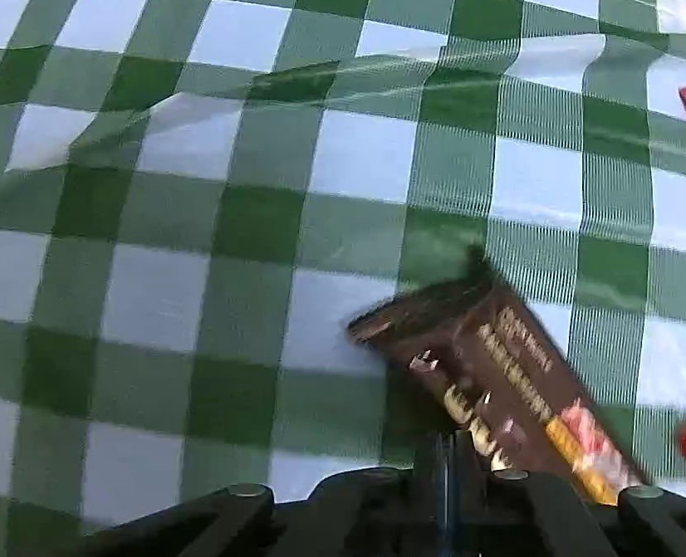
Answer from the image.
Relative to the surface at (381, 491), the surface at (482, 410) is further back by 71 mm.
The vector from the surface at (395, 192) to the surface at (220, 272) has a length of 62 mm.
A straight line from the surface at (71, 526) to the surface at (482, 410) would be 135 mm long.
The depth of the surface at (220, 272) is 193 mm.
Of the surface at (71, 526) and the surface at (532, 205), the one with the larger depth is the surface at (532, 205).
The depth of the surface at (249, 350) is 187 mm.
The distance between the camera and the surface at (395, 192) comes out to 200 mm.
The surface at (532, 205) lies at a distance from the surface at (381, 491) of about 129 mm.
